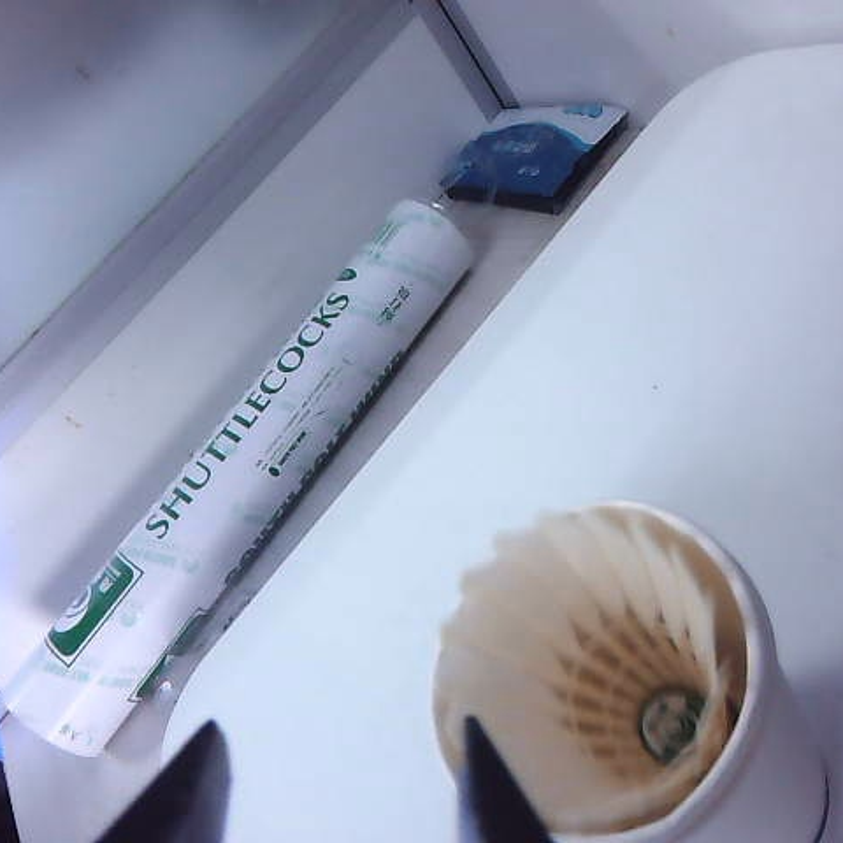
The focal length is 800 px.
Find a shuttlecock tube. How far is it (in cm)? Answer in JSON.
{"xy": [273, 457], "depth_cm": 49.7}
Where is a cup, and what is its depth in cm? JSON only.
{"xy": [773, 731], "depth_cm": 15.1}
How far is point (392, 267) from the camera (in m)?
0.527
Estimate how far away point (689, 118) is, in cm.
43.2
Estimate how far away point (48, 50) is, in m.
0.494
